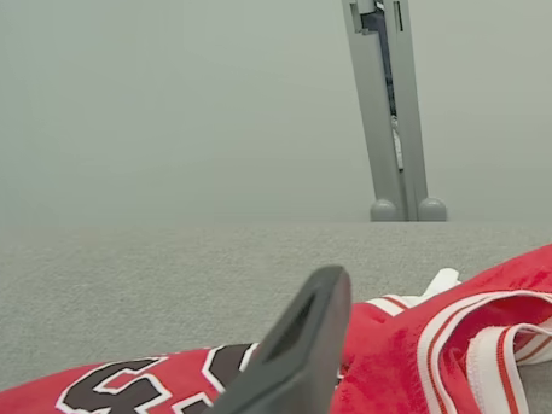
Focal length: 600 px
point 254,103 observed depth: 859 millimeters
relative depth point 230,65 wrt point 425,266: 453 millimeters
point 193,176 distance from viewpoint: 950 millimeters
point 425,266 / point 254,103 distance: 513 millimeters
point 207,44 z distance from camera: 850 millimeters
